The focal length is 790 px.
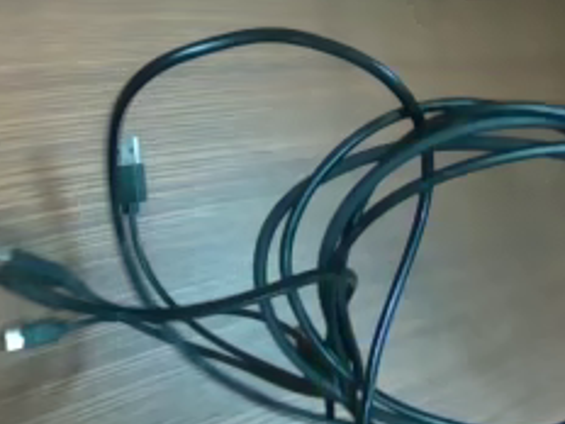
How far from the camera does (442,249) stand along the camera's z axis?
0.540m

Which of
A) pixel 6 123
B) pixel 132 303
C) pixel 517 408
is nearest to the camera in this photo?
pixel 6 123

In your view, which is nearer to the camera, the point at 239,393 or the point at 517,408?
the point at 239,393

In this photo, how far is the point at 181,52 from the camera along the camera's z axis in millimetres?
412

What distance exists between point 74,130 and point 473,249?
12.20 inches

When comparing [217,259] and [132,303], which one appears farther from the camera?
[217,259]

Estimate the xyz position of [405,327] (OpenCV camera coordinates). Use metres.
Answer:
(0.077, 0.074, 0.505)

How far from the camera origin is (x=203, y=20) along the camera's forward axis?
1.398 feet

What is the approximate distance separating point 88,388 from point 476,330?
0.977 ft

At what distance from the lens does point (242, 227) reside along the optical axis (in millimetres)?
427

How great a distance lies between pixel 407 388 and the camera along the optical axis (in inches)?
19.72

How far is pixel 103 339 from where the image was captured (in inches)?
14.33

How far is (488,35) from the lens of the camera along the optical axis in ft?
1.985

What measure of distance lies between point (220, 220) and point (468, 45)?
0.884 feet

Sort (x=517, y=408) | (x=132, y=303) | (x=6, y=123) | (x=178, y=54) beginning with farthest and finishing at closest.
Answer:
(x=517, y=408) → (x=178, y=54) → (x=132, y=303) → (x=6, y=123)

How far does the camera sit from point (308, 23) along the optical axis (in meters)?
0.479

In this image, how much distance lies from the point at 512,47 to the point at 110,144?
1.220ft

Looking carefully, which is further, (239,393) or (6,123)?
(239,393)

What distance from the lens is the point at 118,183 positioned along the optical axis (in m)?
0.379

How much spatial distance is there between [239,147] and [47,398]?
169mm

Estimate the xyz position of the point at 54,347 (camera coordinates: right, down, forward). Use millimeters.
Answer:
(-102, 60, 347)

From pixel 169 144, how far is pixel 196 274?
0.220ft

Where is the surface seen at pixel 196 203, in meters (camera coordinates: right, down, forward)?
(-0.045, -0.004, 0.408)
